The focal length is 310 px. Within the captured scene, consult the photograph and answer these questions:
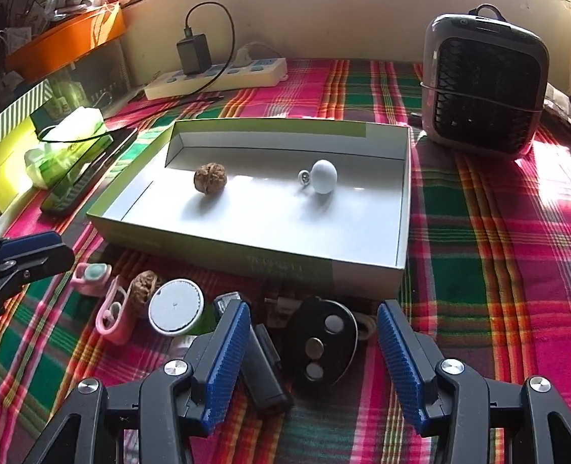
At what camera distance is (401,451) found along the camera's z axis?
116 mm

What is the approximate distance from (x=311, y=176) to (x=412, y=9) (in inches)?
16.31

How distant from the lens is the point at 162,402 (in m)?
0.07

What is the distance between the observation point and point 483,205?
0.698ft

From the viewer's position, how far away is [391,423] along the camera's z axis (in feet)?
0.42

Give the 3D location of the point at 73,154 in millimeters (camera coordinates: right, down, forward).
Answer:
(-302, -107, 354)

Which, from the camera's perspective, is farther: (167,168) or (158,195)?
(167,168)

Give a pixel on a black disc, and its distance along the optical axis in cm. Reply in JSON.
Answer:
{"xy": [326, 348], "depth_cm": 14.4}

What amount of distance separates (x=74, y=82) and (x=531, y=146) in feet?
2.39

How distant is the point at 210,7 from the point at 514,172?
566mm

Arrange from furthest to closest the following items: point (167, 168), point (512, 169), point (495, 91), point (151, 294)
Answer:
1. point (167, 168)
2. point (512, 169)
3. point (495, 91)
4. point (151, 294)

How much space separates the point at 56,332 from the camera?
0.19m

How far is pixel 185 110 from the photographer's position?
0.42 metres

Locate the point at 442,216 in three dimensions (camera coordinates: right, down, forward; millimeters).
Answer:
(118, -12, 213)

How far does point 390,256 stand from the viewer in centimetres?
19.3

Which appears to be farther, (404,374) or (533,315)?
(533,315)

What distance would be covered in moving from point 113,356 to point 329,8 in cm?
56.5

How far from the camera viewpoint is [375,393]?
140 mm
